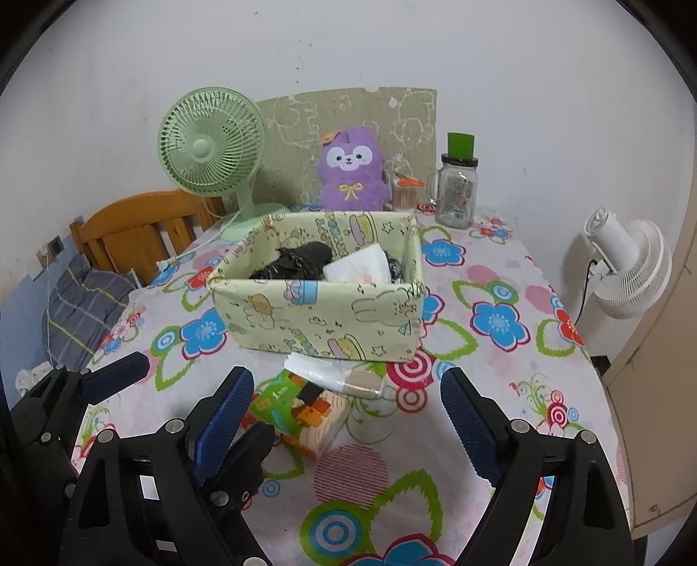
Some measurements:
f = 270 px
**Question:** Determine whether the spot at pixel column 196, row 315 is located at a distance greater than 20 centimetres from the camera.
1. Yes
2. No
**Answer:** 1. Yes

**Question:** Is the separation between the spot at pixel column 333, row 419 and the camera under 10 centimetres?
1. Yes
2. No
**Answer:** 2. No

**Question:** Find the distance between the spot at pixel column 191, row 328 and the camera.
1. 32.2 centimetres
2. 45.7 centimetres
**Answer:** 1. 32.2 centimetres

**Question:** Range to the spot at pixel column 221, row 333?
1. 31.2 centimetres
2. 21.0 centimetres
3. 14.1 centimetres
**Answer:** 1. 31.2 centimetres

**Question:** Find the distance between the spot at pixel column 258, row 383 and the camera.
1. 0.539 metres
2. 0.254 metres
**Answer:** 2. 0.254 metres

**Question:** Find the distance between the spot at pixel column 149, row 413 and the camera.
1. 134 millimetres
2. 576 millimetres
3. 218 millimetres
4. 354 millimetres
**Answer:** 3. 218 millimetres

